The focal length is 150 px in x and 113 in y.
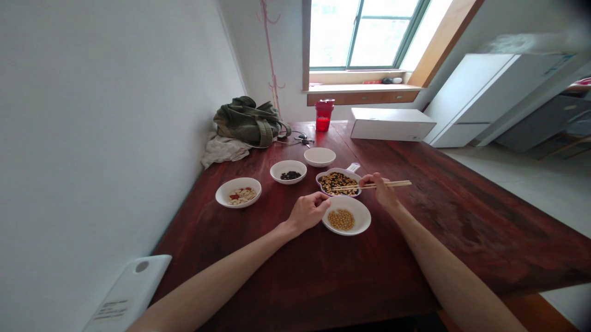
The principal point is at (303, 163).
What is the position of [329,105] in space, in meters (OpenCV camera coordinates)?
(0.129, -0.380, 0.723)

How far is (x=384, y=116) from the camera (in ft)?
2.25

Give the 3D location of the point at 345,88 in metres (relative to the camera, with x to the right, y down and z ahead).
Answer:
(0.543, -1.266, 1.848)

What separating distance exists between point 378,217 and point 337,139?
49.6cm

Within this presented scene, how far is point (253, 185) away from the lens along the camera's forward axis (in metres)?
0.46

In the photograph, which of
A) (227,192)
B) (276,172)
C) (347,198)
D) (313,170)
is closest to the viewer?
(347,198)

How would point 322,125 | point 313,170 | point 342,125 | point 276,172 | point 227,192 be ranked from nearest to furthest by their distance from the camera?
point 227,192 < point 276,172 < point 313,170 < point 322,125 < point 342,125

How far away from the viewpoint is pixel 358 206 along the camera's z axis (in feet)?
1.24

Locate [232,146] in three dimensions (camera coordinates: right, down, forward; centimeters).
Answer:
(-28.3, -9.3, 59.1)

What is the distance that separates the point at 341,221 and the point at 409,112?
76.7 cm

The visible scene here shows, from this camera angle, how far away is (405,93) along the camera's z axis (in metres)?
1.93

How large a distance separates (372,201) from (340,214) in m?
0.12

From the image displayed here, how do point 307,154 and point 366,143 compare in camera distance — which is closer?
point 307,154

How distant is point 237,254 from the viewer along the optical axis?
0.920 ft

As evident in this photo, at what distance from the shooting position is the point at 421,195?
45.7 cm

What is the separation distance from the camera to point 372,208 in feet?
1.40

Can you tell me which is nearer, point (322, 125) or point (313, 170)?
point (313, 170)

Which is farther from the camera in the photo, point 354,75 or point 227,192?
point 354,75

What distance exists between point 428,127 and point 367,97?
158.9 cm

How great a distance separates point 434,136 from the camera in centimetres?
193.1

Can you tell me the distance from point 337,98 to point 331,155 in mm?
1755

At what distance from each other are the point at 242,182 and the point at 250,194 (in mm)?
58

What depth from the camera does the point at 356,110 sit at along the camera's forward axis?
786 mm
